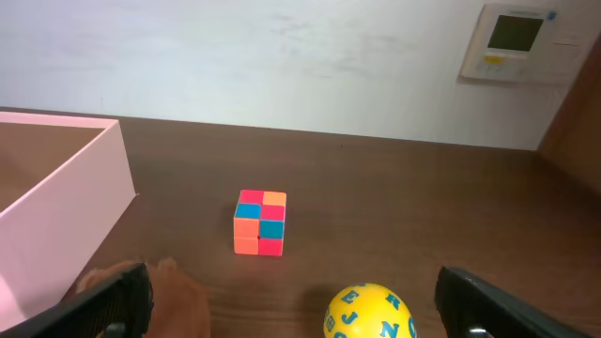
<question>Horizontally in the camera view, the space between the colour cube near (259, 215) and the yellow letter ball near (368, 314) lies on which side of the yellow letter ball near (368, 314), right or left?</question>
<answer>left</answer>
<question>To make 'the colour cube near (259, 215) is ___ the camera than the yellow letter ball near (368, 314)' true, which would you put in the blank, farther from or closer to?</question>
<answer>farther from</answer>
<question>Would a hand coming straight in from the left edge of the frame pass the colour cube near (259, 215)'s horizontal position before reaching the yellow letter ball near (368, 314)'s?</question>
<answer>yes</answer>
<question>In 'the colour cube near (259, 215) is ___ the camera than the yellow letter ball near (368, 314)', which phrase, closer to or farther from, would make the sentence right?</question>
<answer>farther from</answer>
